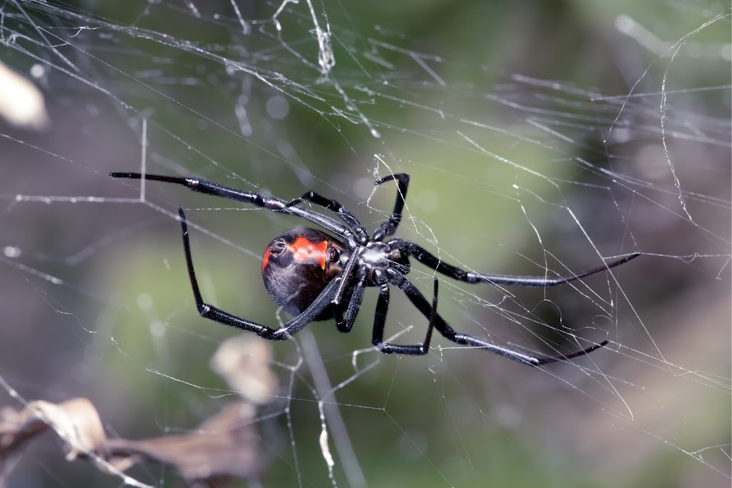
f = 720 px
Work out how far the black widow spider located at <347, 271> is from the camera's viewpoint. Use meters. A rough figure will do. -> roughly 0.05 m
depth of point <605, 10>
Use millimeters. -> roughly 72 mm
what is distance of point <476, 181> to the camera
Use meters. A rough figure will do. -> roughly 0.07 m
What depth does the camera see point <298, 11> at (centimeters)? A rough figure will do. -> roughly 7 cm
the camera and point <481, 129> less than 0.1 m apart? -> yes
